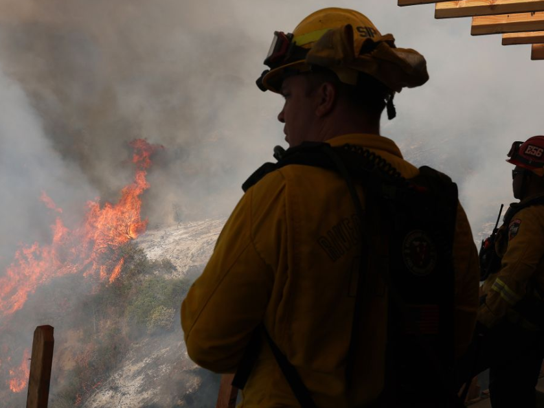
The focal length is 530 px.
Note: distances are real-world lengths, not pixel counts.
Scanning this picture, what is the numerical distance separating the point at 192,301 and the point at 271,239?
0.21 metres

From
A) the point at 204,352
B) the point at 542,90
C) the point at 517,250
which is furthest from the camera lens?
the point at 542,90

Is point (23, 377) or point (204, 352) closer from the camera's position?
point (204, 352)

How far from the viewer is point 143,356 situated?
11.5 metres

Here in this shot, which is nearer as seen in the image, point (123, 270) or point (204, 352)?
point (204, 352)

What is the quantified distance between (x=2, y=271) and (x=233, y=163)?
221 inches

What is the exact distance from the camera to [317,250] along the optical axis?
3.21 ft

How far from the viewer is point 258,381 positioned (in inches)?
41.2

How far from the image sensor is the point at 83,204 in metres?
12.0

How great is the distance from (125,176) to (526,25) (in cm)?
1039

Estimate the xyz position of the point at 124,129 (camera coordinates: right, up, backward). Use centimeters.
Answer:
(-345, 174, -1219)

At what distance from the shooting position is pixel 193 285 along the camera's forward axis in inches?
42.0

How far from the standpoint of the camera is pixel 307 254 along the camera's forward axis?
3.18ft

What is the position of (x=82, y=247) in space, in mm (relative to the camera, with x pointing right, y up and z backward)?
(-4375, -994, -12054)

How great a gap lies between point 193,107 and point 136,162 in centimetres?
187

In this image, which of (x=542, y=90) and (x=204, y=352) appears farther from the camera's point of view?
(x=542, y=90)

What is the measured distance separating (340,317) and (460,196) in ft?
35.5

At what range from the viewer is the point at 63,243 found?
11.9 m

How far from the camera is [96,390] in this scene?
1128 centimetres

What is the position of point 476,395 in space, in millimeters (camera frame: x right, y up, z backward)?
(1901, -1783, -4977)

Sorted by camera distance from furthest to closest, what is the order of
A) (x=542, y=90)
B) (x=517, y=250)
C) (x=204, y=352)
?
(x=542, y=90) > (x=517, y=250) > (x=204, y=352)

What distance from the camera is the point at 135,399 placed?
435 inches

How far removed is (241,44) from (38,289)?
23.6 feet
